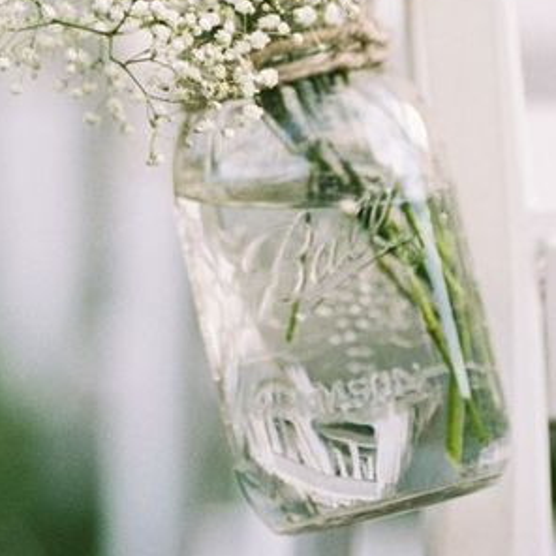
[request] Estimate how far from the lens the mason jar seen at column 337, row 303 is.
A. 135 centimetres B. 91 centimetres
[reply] B
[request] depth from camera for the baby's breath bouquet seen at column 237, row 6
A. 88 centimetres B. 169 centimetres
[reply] A
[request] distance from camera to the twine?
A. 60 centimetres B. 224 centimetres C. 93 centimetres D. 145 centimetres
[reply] C
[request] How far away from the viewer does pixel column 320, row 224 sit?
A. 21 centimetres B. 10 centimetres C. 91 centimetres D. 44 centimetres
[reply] C
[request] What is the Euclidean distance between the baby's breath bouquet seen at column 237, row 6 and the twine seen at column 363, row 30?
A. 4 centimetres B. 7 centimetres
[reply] B
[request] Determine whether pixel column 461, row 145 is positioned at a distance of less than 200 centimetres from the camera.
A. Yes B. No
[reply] A
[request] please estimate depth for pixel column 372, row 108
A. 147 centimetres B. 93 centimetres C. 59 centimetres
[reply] B
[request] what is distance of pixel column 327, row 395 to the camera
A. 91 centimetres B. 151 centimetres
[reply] A
